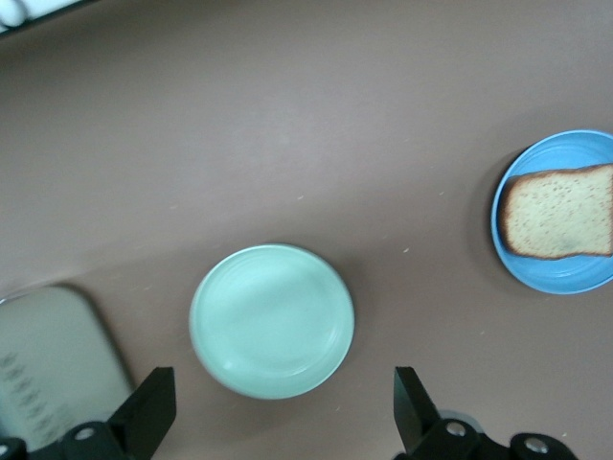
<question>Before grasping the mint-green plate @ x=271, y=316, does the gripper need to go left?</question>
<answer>yes</answer>
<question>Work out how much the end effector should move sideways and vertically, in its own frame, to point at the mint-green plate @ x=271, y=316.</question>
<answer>39 mm left / 70 mm down</answer>
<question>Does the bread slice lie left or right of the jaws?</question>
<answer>right</answer>
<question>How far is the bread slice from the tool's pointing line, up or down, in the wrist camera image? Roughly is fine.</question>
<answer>63 mm up</answer>
